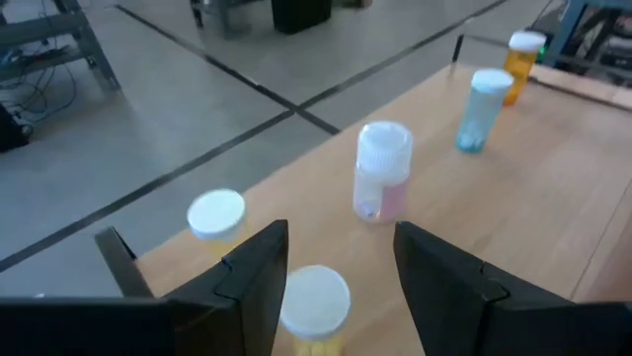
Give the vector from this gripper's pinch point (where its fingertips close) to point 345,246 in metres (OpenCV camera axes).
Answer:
(0.007, 0.023, 0.094)

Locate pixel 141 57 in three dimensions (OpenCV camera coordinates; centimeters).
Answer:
(-157.7, -109.6, 283.5)

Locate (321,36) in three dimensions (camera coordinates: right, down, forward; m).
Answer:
(0.032, -1.389, 3.069)

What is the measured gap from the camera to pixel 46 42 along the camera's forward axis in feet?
7.541

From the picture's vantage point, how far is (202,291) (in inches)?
2.37

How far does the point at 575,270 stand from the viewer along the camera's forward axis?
0.612ft

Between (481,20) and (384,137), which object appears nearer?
(384,137)

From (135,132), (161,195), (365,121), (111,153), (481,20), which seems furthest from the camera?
(481,20)

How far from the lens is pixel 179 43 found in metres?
3.085

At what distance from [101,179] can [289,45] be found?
1951 mm

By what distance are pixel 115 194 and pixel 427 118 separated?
1751 mm

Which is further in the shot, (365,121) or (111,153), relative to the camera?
(111,153)

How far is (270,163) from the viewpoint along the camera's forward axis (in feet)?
5.628

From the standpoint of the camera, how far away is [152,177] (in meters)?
1.699

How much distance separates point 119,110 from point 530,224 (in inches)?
101.04

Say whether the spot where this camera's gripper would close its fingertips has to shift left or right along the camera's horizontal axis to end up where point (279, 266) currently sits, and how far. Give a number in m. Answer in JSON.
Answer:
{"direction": "left", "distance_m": 0.020}

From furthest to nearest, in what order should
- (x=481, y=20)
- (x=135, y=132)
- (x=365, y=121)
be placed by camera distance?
(x=481, y=20) > (x=135, y=132) > (x=365, y=121)

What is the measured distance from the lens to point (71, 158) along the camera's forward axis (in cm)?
185.3

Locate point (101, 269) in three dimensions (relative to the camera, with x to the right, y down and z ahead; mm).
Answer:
(-896, 367, 1309)

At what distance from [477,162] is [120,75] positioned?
3037mm

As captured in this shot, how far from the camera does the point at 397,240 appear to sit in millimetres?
103

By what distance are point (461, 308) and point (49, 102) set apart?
3038mm

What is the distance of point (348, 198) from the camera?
0.766 feet

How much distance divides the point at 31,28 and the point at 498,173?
2.831 metres

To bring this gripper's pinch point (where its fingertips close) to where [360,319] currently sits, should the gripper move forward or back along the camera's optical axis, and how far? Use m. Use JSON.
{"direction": "forward", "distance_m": 0.061}

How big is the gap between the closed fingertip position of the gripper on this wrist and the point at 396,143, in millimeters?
89

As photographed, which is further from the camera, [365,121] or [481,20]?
[481,20]
